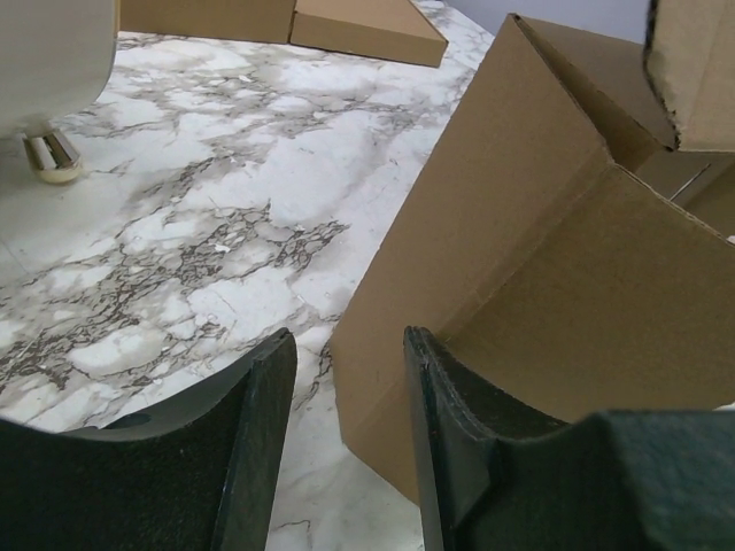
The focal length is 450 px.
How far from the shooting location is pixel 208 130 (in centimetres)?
33.5

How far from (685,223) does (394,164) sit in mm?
312

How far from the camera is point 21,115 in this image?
19.9 cm

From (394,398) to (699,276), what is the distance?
0.11 meters

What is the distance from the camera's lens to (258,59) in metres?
0.43

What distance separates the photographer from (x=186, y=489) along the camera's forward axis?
0.197 ft

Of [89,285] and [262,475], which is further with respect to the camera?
[89,285]

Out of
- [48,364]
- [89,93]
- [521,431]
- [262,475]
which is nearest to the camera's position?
[521,431]

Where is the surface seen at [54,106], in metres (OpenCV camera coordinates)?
(-0.150, -0.083, 0.210)

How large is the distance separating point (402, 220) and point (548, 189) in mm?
89

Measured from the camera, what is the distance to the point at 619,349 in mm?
125

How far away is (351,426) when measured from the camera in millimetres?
208

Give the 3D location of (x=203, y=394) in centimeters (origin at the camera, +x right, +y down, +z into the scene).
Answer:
(-3.3, 2.2, 8.9)

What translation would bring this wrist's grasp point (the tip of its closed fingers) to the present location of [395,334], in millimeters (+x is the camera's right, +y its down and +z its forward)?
(17, 2, 27)

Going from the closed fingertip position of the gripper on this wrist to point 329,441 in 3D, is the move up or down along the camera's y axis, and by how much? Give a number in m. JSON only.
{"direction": "down", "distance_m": 0.059}

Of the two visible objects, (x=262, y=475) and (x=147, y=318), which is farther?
(x=147, y=318)

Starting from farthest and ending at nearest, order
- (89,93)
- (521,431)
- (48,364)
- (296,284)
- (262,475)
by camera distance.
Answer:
1. (296,284)
2. (89,93)
3. (48,364)
4. (262,475)
5. (521,431)

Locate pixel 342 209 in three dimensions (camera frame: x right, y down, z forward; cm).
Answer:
(-2.1, -5.3, 33.0)

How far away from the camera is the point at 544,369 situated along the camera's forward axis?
13.7cm

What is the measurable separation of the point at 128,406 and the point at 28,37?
0.500ft

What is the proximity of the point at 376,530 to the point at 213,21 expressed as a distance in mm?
434

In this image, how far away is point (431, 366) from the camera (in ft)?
0.35

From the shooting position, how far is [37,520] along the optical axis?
1.52 inches

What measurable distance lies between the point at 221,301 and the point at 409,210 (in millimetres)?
123

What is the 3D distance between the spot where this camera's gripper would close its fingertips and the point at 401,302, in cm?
3.5

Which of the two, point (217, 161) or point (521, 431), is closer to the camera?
point (521, 431)

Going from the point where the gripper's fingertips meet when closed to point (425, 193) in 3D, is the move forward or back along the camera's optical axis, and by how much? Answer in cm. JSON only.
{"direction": "forward", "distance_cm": 2.5}
